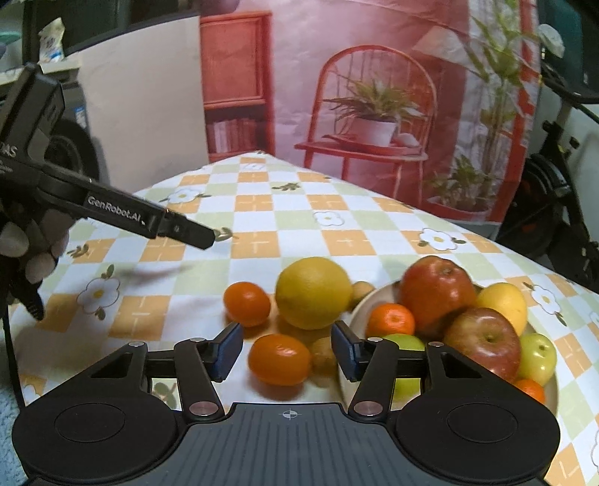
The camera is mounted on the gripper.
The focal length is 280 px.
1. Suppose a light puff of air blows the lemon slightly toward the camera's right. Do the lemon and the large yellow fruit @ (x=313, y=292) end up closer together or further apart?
Further apart.
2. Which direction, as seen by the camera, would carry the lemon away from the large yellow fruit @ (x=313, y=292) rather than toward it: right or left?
Right.
